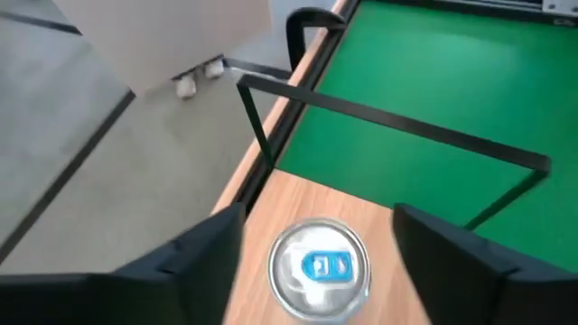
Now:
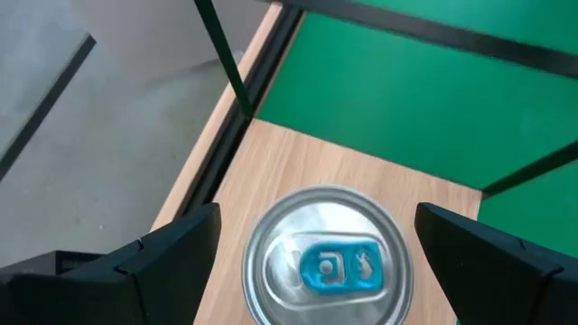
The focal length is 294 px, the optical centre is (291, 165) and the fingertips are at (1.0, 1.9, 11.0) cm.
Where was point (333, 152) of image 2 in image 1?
[336, 196]
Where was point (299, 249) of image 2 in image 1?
[301, 254]
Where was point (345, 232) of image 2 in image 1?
[331, 246]
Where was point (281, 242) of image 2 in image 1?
[290, 251]
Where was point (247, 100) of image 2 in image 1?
[269, 154]
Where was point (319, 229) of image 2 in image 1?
[315, 244]
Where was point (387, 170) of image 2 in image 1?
[379, 211]
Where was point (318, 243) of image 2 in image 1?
[313, 251]
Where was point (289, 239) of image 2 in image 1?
[298, 249]
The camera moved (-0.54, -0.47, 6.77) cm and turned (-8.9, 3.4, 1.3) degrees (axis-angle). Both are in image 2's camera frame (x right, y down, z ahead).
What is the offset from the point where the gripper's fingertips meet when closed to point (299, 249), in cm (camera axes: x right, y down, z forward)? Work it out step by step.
In image 1: (301, 254)
Lens distortion: small
Without the rotation = (301, 254) rotated by (8.9, -3.4, -1.3) degrees = (285, 206)
Parallax in y = 206 − 249 = -43 px
Pixels from centre = 206 − 165 = 41 px
Depth = (focal length × move down − pixels from centre × move ahead) / parallax = (294 × (-0.47) − 41 × 6.77) / (-43) = (-138.18 − 277.57) / (-43) = -415.75 / (-43) = 9.7 cm
Right of the camera = (x − centre x) × depth / focal length = (299 − 291) × 9.7 / 294 = 0.3 cm
Down from the camera = (y − centre y) × depth / focal length = (249 − 165) × 9.7 / 294 = 2.8 cm
Offset = (right, down, depth) − fingertips = (0.3, 2.8, 9.7) − (1.0, 1.9, 11.0) = (-0.7, 0.9, -1.3) cm
Between the fingers? yes
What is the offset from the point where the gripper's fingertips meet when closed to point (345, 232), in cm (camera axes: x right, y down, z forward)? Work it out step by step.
In image 1: (331, 246)
Lens distortion: small
Without the rotation = (331, 246) rotated by (8.9, -3.4, -1.3) degrees = (314, 197)
Parallax in y = 197 − 232 = -35 px
Pixels from centre = 197 − 165 = 32 px
Depth = (focal length × move down − pixels from centre × move ahead) / parallax = (294 × (-0.47) − 32 × 6.77) / (-35) = (-138.18 − 216.64) / (-35) = -354.82 / (-35) = 10.1 cm
Right of the camera = (x − centre x) × depth / focal length = (345 − 291) × 10.1 / 294 = 1.9 cm
Down from the camera = (y − centre y) × depth / focal length = (232 − 165) × 10.1 / 294 = 2.3 cm
Offset = (right, down, depth) − fingertips = (1.9, 2.3, 10.1) − (1.0, 1.9, 11.0) = (0.9, 0.4, -0.9) cm
Between the fingers? yes
